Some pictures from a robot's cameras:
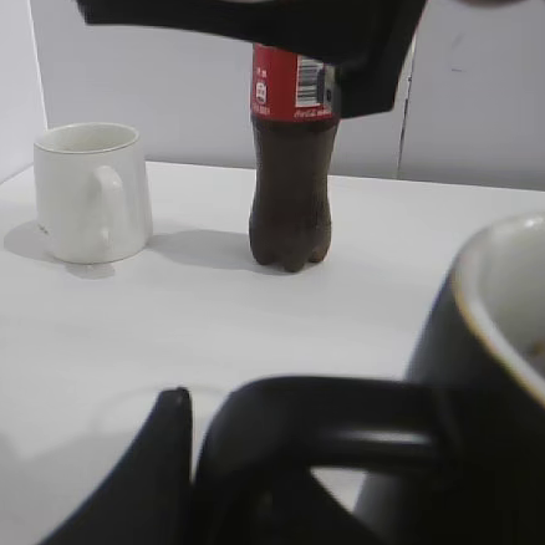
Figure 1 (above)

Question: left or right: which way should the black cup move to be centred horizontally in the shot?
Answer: Left.

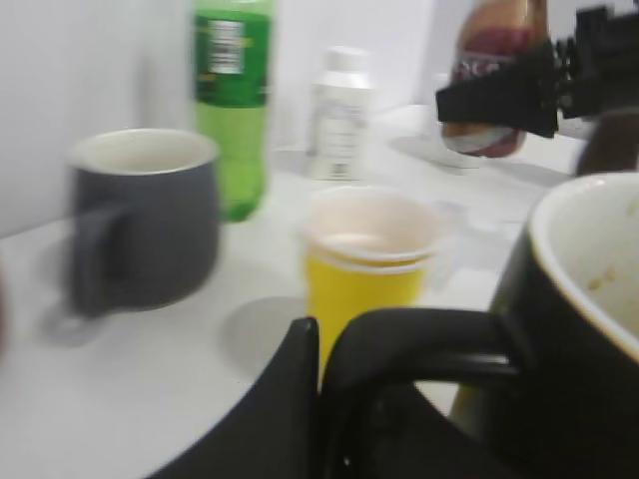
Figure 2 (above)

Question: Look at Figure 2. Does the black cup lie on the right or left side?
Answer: Left.

